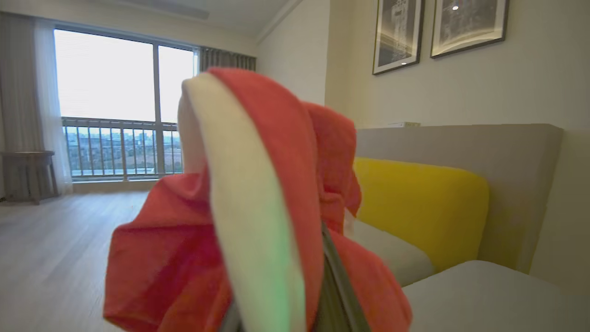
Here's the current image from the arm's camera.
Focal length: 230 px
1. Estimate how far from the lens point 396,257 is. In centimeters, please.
76.5 centimeters.
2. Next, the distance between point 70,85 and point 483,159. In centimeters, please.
383.9 centimeters.
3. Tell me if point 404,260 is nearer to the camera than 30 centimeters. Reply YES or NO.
NO.
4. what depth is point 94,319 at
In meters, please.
0.837 meters.
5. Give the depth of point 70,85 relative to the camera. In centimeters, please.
254.8 centimeters.
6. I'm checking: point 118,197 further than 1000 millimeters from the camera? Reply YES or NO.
YES.
